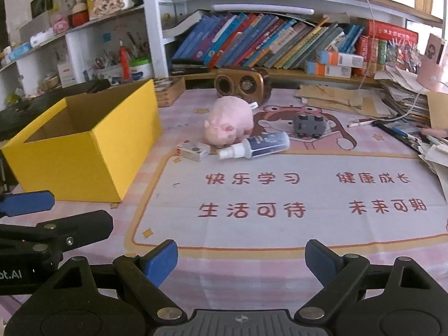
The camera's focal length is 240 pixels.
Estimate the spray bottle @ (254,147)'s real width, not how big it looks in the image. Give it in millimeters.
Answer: My estimate is 34 mm.
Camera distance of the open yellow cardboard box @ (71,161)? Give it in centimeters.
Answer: Approximately 26.8 cm.
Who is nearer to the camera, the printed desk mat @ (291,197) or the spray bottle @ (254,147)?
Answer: Closer: the printed desk mat
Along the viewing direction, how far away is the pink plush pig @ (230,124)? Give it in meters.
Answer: That's 0.380 m.
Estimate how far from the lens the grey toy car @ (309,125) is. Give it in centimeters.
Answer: The depth is 42.1 cm.
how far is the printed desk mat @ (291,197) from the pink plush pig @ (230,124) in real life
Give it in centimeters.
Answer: It comes to 15.5 cm.
